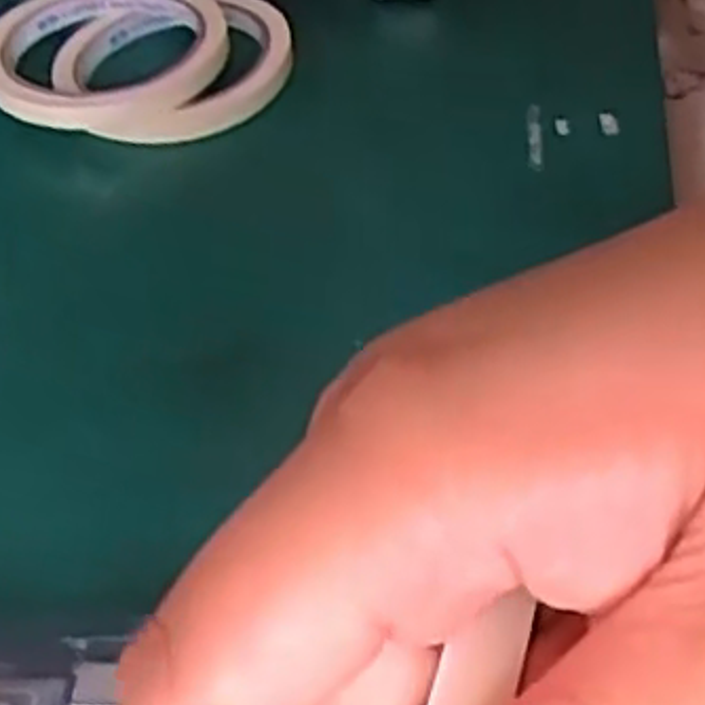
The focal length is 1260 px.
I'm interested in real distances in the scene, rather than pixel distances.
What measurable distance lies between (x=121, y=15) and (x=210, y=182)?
11.0 centimetres

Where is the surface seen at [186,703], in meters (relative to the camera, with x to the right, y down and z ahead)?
(-0.017, 0.036, 0.133)

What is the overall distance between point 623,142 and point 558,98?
0.033 metres

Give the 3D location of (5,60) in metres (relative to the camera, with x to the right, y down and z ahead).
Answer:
(-0.137, -0.115, 0.499)

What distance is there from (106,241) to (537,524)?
35.0 cm

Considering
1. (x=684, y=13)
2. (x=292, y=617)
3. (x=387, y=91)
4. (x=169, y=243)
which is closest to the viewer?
(x=292, y=617)

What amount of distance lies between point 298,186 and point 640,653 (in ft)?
1.157

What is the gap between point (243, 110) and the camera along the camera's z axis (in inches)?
19.15

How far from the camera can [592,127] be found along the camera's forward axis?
46.5cm

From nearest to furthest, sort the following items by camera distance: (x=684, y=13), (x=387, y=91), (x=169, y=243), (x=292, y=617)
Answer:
(x=292, y=617), (x=169, y=243), (x=387, y=91), (x=684, y=13)

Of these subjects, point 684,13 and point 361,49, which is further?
point 684,13

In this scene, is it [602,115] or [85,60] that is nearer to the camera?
[602,115]

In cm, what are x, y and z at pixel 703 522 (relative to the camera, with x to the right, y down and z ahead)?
(3.8, 1.8, 13.6)

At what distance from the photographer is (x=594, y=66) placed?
0.491 meters

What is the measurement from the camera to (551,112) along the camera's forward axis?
472mm

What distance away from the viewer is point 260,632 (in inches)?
5.26

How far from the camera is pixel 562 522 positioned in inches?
5.31

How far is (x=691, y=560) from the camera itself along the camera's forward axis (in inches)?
5.38

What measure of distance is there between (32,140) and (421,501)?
38.7 centimetres

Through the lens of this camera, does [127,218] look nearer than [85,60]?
Yes

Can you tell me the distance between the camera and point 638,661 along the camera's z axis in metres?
0.138

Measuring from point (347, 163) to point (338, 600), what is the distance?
359 mm

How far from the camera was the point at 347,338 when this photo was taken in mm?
398
